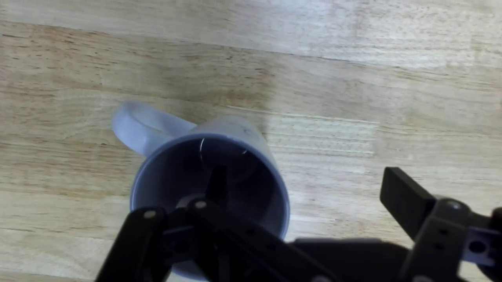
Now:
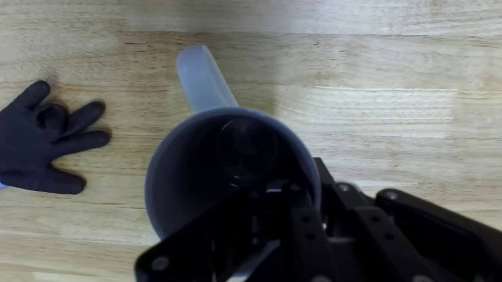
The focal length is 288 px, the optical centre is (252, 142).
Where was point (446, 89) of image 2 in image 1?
[368, 121]
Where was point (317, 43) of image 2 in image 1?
[230, 57]
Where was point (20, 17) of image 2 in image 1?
out of view
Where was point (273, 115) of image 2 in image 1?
[181, 136]
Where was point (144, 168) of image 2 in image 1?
[26, 184]
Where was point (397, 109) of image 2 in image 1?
[316, 138]
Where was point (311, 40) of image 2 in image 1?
[224, 53]
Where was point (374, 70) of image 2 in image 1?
[292, 94]
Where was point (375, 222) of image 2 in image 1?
on the gripper
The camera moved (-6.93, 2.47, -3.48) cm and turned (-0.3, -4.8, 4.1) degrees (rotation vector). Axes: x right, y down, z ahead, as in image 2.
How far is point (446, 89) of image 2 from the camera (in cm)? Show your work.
In image 1: (368, 121)
Lens distortion: small
Corrected for the turn = (368, 121) rotated by (0.3, 4.8, -4.1) degrees = (395, 109)
Disparity in x = 395 - 446 = -51 px
Pixels from centre = 395 - 252 = 143 px
Depth = (focal length · move right - pixels from centre · move ahead) / disparity = (288 · (-6.93) - 143 · (-3.48)) / (-51) = (-1995.84 - (-497.64)) / (-51) = -1498.2 / (-51) = 29.4 cm
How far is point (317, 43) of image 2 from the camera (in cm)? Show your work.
In image 1: (230, 57)
Lens distortion: small
Corrected for the turn = (230, 57) rotated by (0.3, 4.8, -4.1) degrees = (248, 57)
Disparity in x = 248 - 317 = -69 px
Pixels from centre = 248 - 252 = -4 px
Depth = (focal length · move right - pixels from centre · move ahead) / disparity = (288 · (-6.93) - (-4) · (-3.48)) / (-69) = (-1995.84 - 13.92) / (-69) = -2009.76 / (-69) = 29.1 cm
